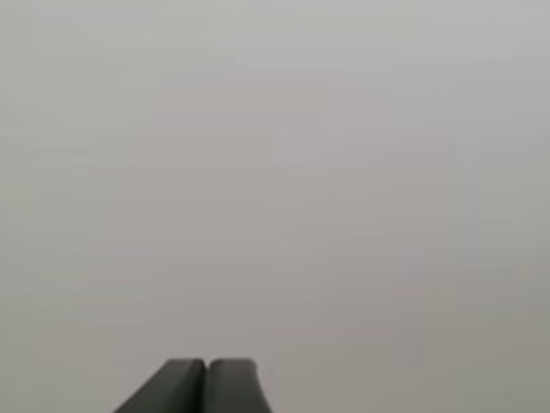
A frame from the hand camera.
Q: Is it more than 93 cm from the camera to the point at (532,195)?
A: No
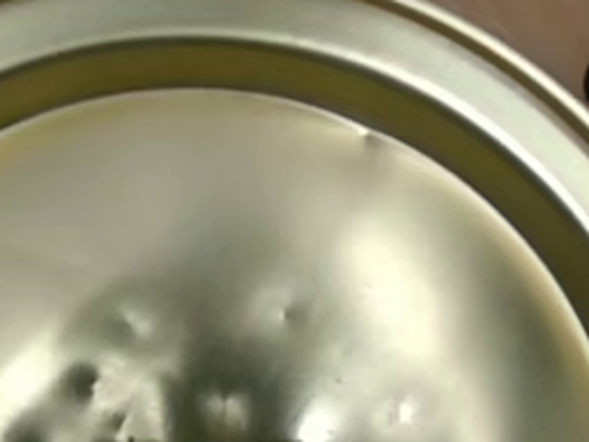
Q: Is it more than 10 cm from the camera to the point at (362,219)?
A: Yes
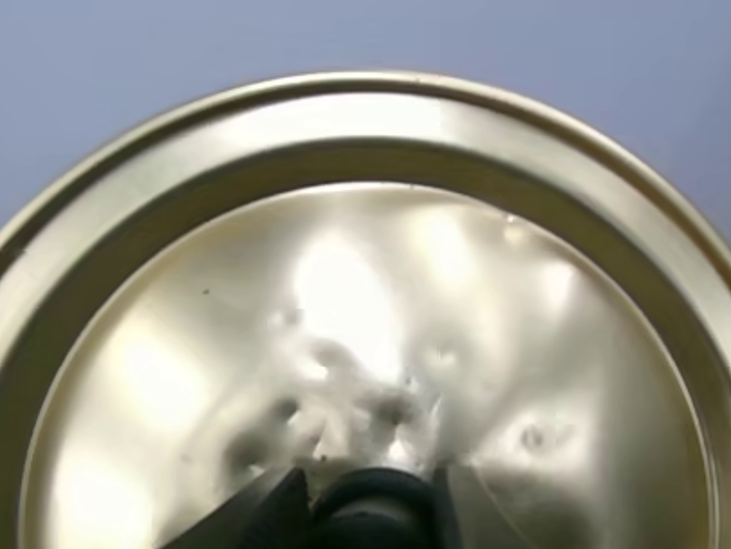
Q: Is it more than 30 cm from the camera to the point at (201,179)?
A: No
